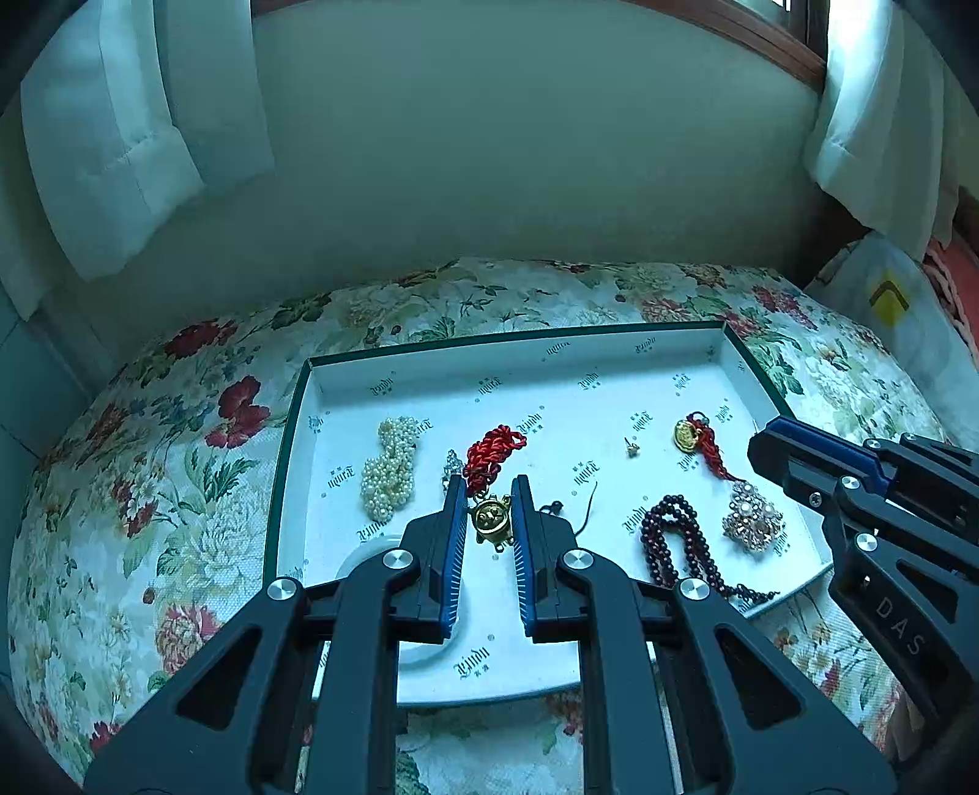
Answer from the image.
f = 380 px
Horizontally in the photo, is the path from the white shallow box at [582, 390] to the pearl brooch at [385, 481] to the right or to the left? left
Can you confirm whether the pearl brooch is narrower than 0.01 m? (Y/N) N
